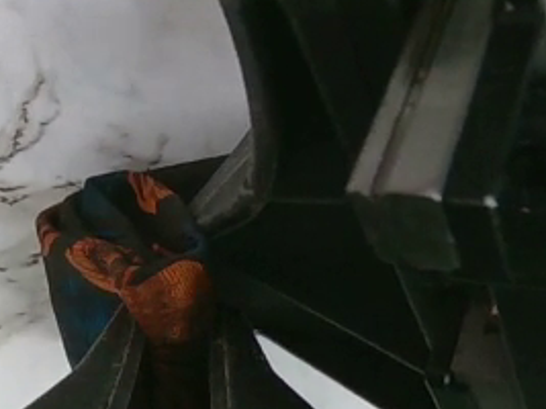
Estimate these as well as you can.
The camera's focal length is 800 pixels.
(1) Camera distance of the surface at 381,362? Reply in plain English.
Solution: Looks like 145 millimetres.
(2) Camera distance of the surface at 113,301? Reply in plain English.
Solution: Looks like 142 millimetres.
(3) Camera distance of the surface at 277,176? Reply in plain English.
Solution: Looks like 99 millimetres.
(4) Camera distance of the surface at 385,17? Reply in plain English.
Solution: Looks like 67 millimetres.
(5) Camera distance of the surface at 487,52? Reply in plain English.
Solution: Looks like 61 millimetres.
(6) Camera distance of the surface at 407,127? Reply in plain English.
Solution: Looks like 59 millimetres.
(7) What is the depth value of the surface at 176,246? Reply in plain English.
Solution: 147 millimetres.
